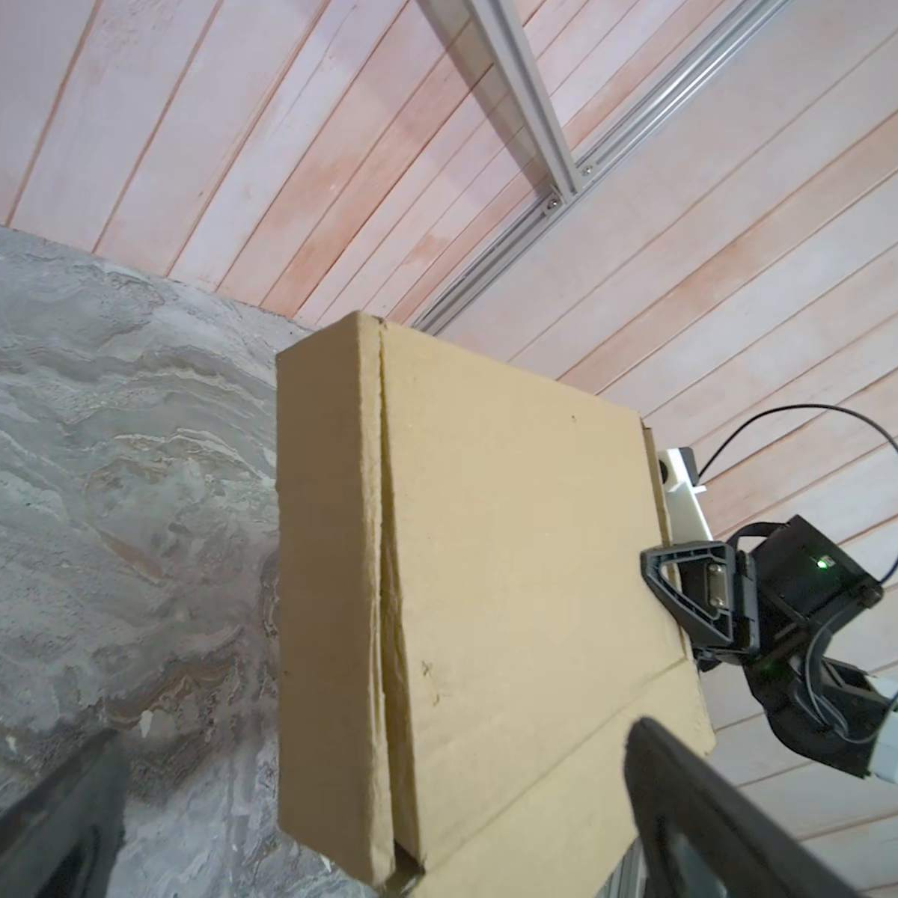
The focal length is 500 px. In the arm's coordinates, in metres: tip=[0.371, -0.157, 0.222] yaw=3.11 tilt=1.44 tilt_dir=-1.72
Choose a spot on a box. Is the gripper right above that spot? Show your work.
Box: pixel (512, 584)
Going straight down, the gripper lands: below the picture
Error right in the picture ≈ 0.084 m
Error up in the picture ≈ 0.091 m
Picture right, in the arm's axes = (cos(yaw), sin(yaw)) = (cos(3.11), sin(3.11)) = (-1.000, 0.032)
Picture up, in the arm's axes = (-sin(yaw), cos(yaw)) = (-0.032, -1.000)
Move = error right × picture right + error up × picture up = 0.084 × (-1.000, 0.032) + 0.091 × (-0.032, -1.000) = (-0.087, -0.088) m
Goal = tip + move = (0.371, -0.157) + (-0.087, -0.088) = (0.284, -0.245) m
Distance to move = √((-0.087)² + (-0.088)²) = 0.124 m
Lined up (within 0.02 m)? 0.124 ≥ 0.02, so no
